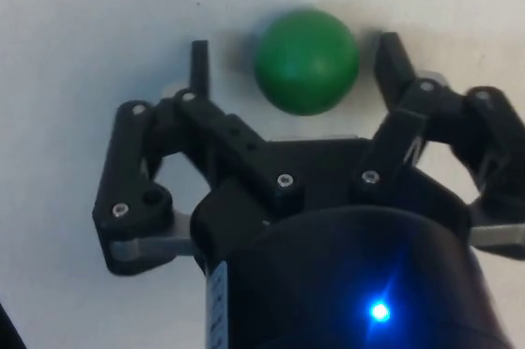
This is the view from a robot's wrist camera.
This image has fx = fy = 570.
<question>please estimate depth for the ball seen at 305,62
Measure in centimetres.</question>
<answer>The camera is separated from the ball seen at 305,62 by 22.1 cm.</answer>
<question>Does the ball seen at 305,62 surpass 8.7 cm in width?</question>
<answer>no</answer>
